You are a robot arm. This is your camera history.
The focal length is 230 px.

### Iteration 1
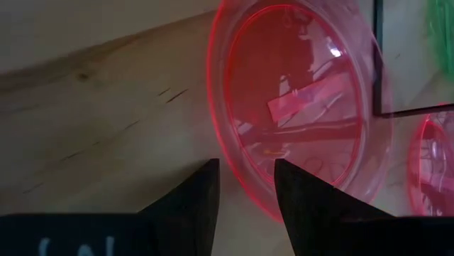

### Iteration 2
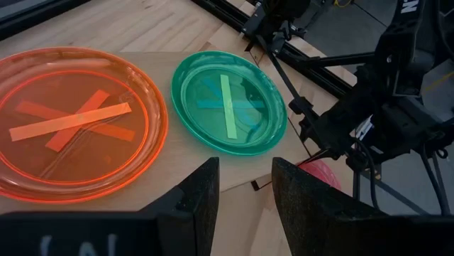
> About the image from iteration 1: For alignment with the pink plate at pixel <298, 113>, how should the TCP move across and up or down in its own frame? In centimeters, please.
3.2 cm to the right and 1.7 cm up in the gripper's frame.
